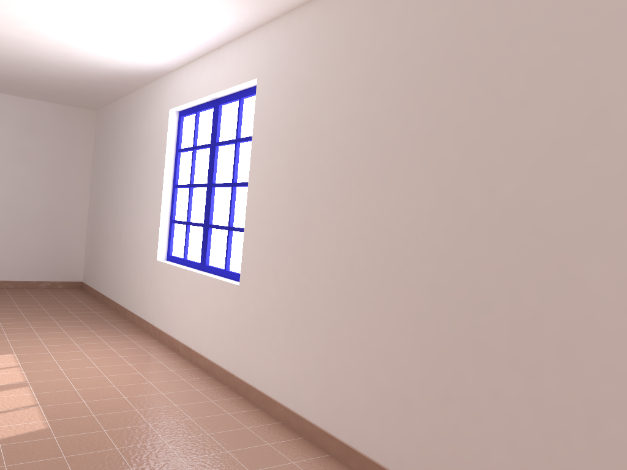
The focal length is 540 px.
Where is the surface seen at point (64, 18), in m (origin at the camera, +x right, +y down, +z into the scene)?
(-1.79, -1.56, 3.90)

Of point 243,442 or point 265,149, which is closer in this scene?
point 243,442

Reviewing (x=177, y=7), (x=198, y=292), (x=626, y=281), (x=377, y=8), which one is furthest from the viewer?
(x=198, y=292)

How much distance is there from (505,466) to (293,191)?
1.88 meters

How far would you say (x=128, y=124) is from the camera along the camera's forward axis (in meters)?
6.22

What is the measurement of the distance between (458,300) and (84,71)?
15.5ft

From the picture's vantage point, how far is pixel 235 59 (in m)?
4.03

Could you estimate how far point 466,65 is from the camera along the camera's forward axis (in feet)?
7.33

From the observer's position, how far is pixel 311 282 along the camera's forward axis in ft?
9.97

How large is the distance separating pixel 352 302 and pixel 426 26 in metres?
1.35

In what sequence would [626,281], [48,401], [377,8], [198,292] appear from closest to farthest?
[626,281] < [377,8] < [48,401] < [198,292]

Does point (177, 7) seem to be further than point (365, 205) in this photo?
Yes

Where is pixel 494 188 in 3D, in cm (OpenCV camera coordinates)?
(69, -18, 208)

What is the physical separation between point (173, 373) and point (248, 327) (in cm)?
79

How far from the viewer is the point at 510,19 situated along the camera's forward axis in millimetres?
2070

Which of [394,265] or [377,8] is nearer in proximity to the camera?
[394,265]

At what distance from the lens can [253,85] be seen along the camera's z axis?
3.95m

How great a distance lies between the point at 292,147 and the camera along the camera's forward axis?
10.8 feet

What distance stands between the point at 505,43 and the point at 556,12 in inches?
8.3

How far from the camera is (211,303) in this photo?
4099 millimetres

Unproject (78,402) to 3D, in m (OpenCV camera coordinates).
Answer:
(-1.39, 0.99, 3.21)

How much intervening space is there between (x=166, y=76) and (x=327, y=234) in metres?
3.17

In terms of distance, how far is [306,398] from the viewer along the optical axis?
3013 millimetres
